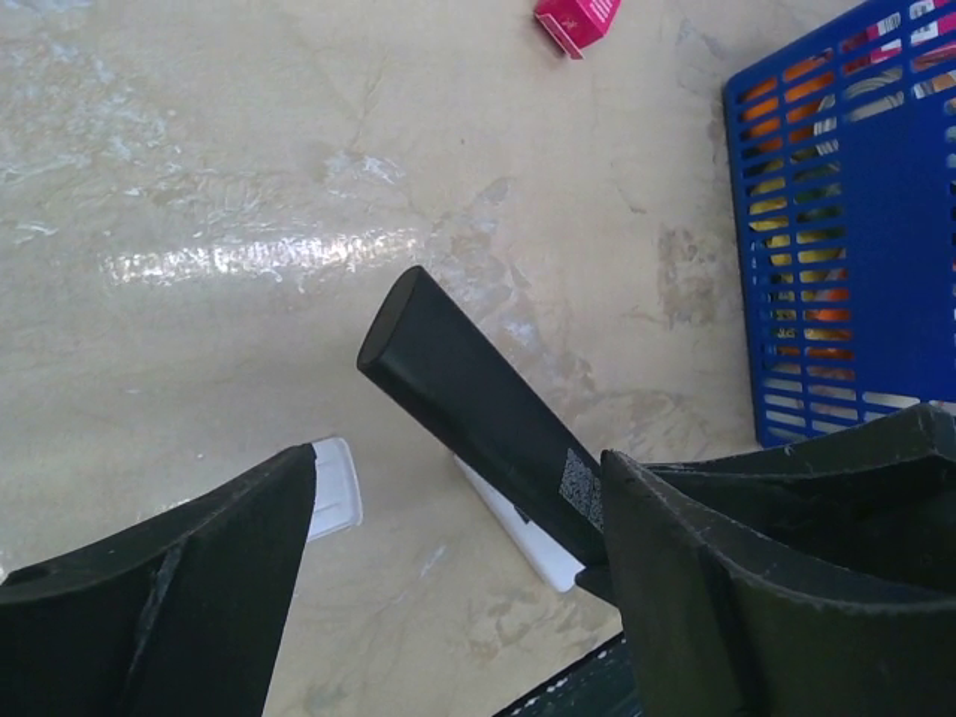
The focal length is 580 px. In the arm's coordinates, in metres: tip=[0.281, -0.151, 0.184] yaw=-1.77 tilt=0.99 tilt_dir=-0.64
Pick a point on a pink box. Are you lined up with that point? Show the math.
Pink box: pixel (575, 23)
Where the gripper would land if it went straight down: (279, 415)
Error right in the image ≈ 0.173 m
Error up in the image ≈ 0.244 m
Image right, in the arm's axes = (cos(yaw), sin(yaw)) = (cos(-1.77), sin(-1.77)) = (-0.198, -0.980)
Image up, in the arm's axes = (-sin(yaw), cos(yaw)) = (0.980, -0.198)
Move = error right × image right + error up × image up = 0.173 × (-0.198, -0.980) + 0.244 × (0.980, -0.198) = (0.205, -0.218) m
Goal = tip + move = (0.281, -0.151) + (0.205, -0.218) = (0.486, -0.369) m
Distance to move = √(0.205² + (-0.218)²) = 0.299 m
Lined up (within 0.02 m)? 0.299 ≥ 0.02, so no
